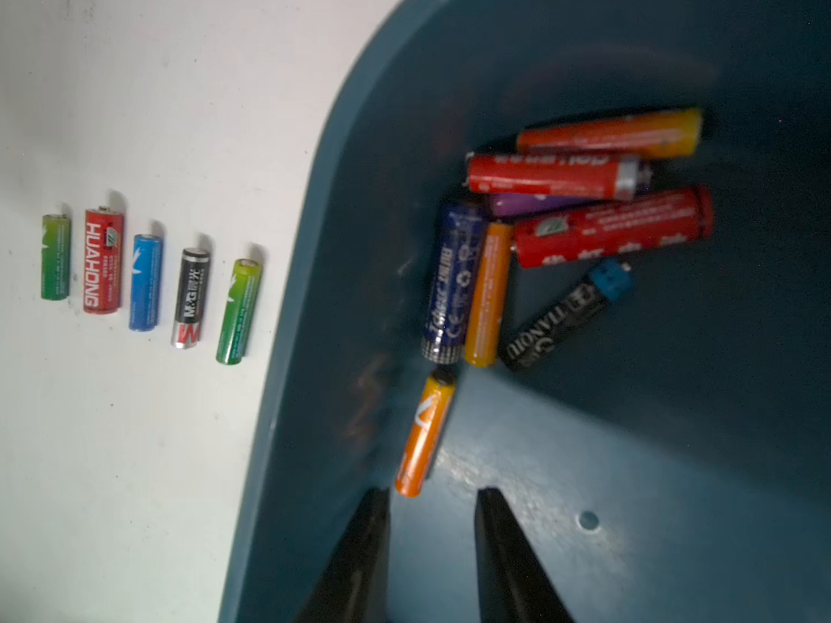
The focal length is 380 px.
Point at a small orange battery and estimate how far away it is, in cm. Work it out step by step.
Pixel: (425, 435)
Edges: (404, 496), (446, 370)
Size in pixels = √((446 − 404)² + (496 − 370)²) = 133 px
Real size ≈ 4.7 cm
Distance = focal length × real size ÷ size in pixels = 380 × 4.7 ÷ 133 = 13.4 cm
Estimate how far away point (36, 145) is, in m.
0.191
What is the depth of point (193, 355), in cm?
17.4
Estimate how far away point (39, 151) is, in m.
0.191
